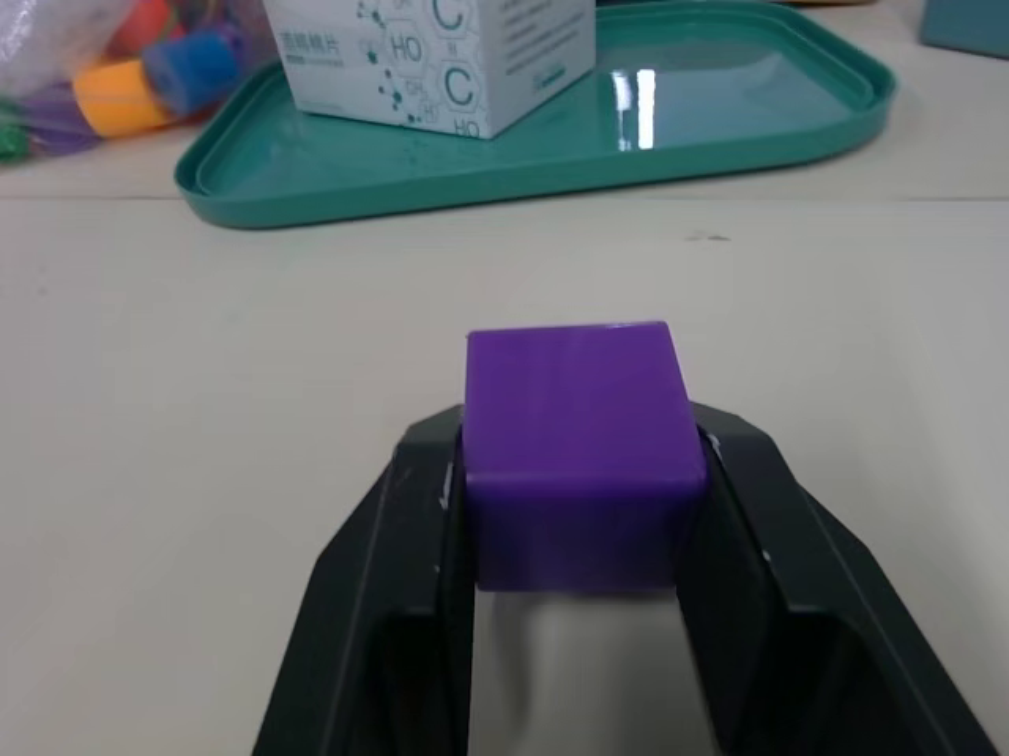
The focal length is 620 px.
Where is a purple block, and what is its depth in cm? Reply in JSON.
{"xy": [582, 448], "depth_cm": 7.4}
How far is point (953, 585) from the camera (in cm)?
9.6
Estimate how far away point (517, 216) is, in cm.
20.3
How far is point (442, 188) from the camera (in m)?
0.204
